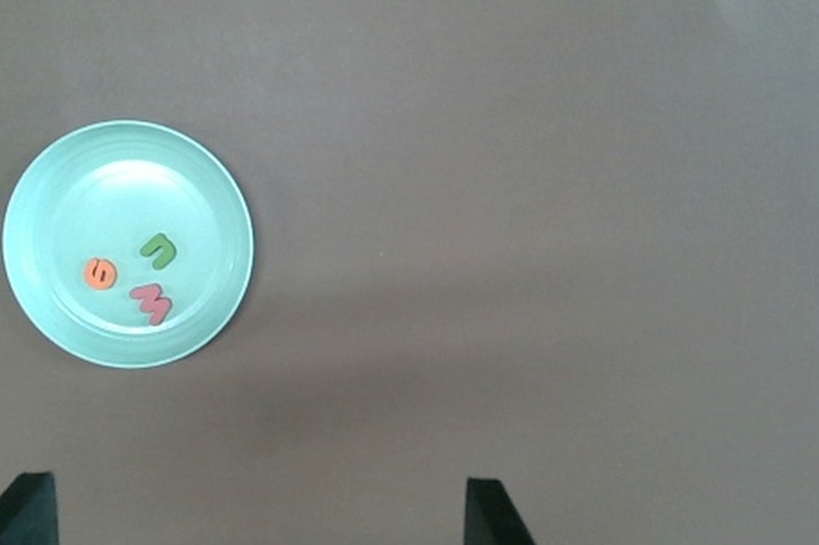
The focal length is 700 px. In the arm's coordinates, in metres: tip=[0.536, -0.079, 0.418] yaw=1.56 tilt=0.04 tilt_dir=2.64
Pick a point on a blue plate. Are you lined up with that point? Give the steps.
Blue plate: at (126, 235)
Going straight down, the gripper lands at: (284, 272)
Gap right in the image ≈ -0.130 m
Gap up in the image ≈ 0.033 m
Image right, in the arm's axes = (cos(yaw), sin(yaw)) = (cos(1.56), sin(1.56)) = (0.011, 1.000)
Image up, in the arm's axes = (-sin(yaw), cos(yaw)) = (-1.000, 0.011)
Move = gap right * image right + gap up * image up = -0.130 * (0.011, 1.000) + 0.033 * (-1.000, 0.011) = (-0.034, -0.130) m
Goal = tip + move = (0.536, -0.079) + (-0.034, -0.130) = (0.502, -0.209) m
Length of the move = sqrt((-0.034)^2 + (-0.130)^2) = 0.134 m
Lined up (within 0.02 m)? 0.134 >= 0.02, so no
